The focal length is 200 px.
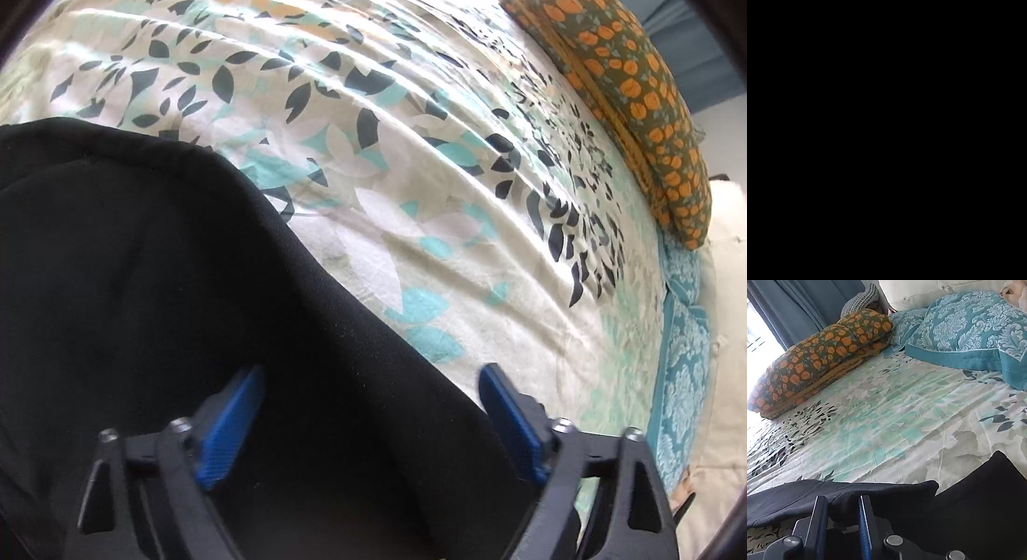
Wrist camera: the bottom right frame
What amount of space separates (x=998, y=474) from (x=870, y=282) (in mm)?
2442

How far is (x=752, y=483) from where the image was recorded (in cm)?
53.4

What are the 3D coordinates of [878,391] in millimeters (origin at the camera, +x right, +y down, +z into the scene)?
(-25, -95, 681)

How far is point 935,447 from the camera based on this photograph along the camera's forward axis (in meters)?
0.33

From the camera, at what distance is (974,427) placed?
0.32 metres

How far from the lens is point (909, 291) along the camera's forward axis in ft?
3.55

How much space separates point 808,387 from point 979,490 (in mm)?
1043

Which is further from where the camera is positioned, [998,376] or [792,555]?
[998,376]

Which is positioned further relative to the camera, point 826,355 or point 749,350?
point 749,350

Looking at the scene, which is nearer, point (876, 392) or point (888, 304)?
point (876, 392)

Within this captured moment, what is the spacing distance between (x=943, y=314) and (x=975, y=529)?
29.80 inches

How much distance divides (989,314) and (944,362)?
0.23 meters

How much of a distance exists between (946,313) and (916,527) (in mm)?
743

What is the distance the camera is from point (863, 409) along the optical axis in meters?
0.62

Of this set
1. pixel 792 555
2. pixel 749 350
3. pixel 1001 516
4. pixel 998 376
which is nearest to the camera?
pixel 792 555

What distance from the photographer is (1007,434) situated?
274 mm

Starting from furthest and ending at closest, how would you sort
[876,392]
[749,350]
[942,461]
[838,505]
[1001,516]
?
[749,350], [876,392], [942,461], [1001,516], [838,505]

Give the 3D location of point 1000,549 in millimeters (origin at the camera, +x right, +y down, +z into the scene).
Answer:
(119, 114, 146)

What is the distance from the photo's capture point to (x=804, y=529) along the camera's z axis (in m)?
0.08

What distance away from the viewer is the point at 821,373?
3.434 feet

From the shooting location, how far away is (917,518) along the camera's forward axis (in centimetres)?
21.1

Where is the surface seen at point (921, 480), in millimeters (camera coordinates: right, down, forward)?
(53, 84, 285)

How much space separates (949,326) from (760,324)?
265.0cm
